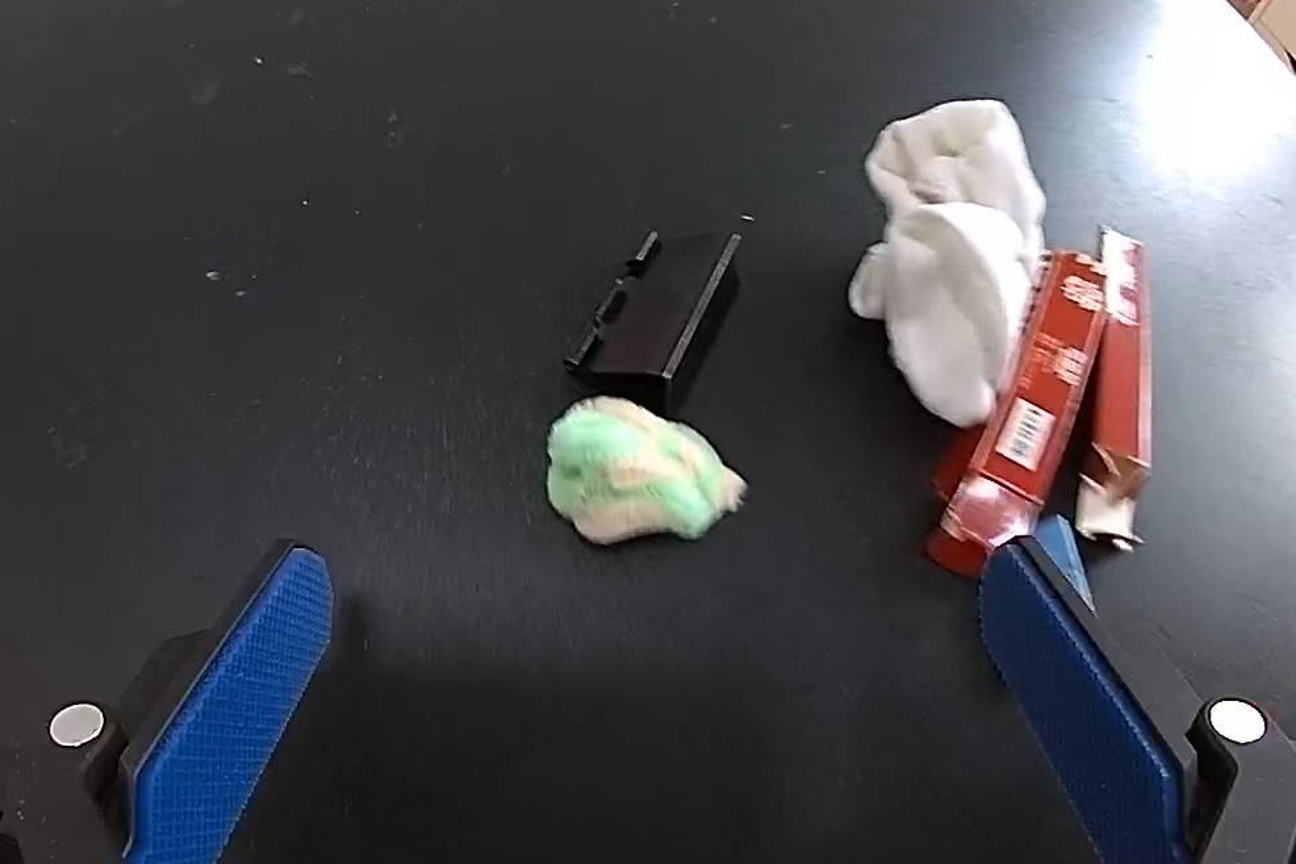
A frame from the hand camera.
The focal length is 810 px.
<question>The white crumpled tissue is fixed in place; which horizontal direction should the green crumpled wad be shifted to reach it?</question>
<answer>Right</answer>
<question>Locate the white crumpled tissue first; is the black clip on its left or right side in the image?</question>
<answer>Left</answer>
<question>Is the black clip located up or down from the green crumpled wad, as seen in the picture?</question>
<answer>Up</answer>
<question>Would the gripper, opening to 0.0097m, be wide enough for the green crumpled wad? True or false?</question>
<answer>False</answer>
